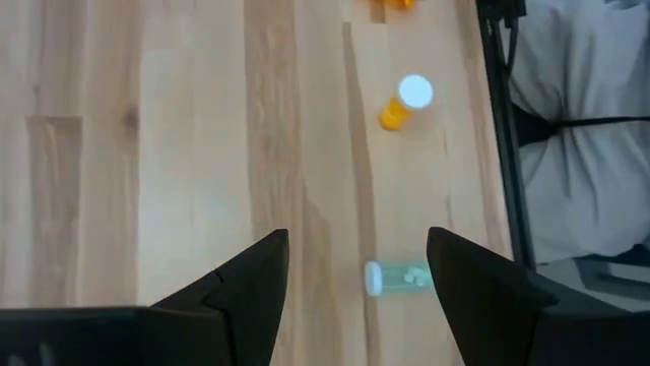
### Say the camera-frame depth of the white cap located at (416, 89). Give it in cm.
24.5 centimeters.

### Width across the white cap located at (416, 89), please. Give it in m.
0.026 meters.

